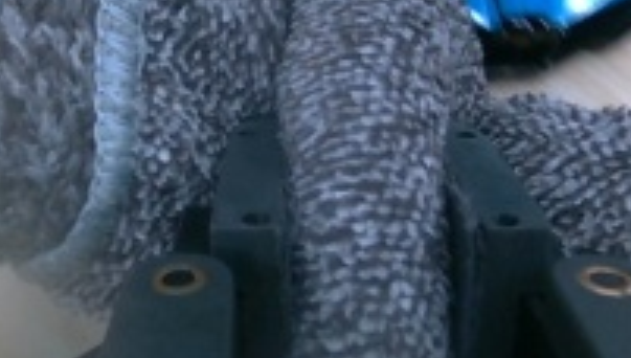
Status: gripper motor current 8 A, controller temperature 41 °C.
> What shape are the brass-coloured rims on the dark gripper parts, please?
Round, like rings
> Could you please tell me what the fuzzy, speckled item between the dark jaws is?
A grey terry cloth
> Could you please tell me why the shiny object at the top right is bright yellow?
The shiny object at the top right is actually blue, not yellow.
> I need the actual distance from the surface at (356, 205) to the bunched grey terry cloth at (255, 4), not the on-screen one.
About 26 millimeters
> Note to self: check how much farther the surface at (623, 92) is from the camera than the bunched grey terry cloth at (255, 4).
About 60 millimeters
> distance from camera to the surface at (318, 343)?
About 65 millimeters
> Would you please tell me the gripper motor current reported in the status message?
8 A
